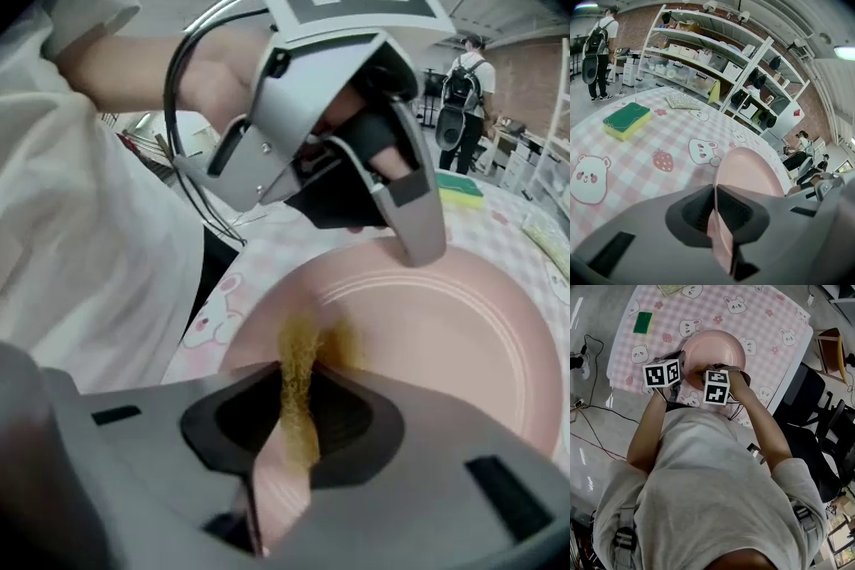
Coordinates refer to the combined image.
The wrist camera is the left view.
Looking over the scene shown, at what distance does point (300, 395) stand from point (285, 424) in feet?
0.082

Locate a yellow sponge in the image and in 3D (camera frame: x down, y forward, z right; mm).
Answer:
[300,383], at (49, 76, 7)

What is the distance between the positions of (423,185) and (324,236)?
126mm

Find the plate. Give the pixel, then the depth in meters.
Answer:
(447, 333), 0.097 meters

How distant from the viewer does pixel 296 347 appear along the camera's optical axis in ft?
0.276

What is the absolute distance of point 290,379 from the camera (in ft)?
0.251

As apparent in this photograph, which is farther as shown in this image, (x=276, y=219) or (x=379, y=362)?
(x=276, y=219)

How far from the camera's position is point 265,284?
174mm

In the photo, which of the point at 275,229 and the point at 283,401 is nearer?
the point at 283,401

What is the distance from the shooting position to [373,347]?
11.3cm

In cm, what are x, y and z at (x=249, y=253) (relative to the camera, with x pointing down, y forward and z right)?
(-3.9, 20.5, -4.4)

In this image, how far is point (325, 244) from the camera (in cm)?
18.3

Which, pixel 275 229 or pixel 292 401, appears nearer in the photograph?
pixel 292 401

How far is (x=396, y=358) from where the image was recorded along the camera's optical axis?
4.23 inches

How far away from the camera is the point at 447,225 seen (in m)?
0.151

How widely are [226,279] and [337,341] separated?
0.467ft

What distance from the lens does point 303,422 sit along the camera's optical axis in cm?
7.8

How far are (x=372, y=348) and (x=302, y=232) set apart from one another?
0.149m

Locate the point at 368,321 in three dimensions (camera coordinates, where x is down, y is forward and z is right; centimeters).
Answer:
(2.9, 11.7, 6.4)
